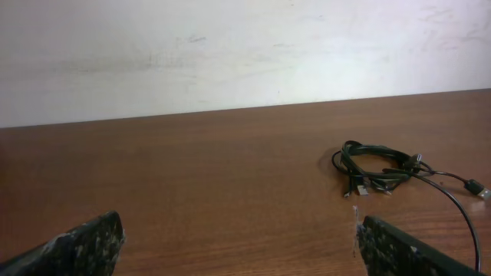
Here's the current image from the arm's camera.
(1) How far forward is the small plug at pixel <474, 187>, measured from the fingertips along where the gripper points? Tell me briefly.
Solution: Roughly 195 mm.
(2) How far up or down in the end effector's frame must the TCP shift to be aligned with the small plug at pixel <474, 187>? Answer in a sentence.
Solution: Move 130 mm down.
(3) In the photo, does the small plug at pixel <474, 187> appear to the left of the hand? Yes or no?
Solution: no
